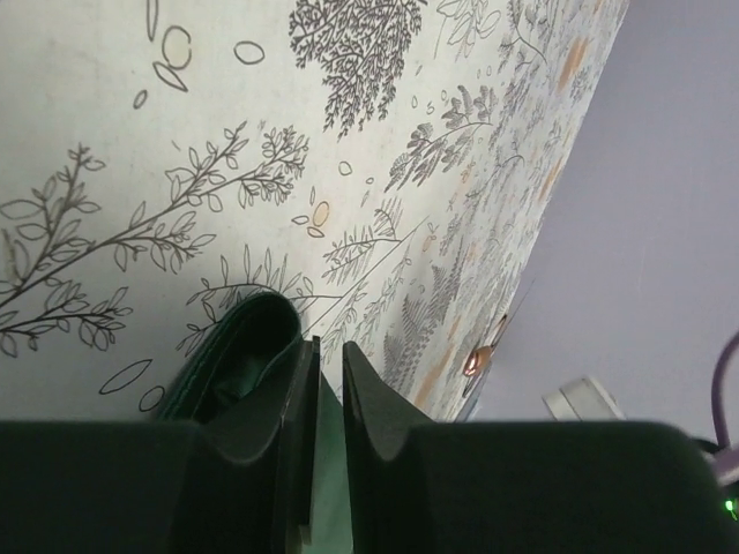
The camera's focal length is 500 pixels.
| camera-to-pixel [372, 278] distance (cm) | 18.6 |
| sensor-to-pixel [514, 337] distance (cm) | 83.7 |
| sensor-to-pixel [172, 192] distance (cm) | 8.3 |
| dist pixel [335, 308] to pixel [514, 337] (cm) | 72.1 |
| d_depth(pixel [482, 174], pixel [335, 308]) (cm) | 10.7 |
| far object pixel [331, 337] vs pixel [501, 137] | pixel [501, 137] |
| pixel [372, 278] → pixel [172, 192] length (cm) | 11.0 |
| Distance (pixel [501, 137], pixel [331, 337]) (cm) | 16.6 |
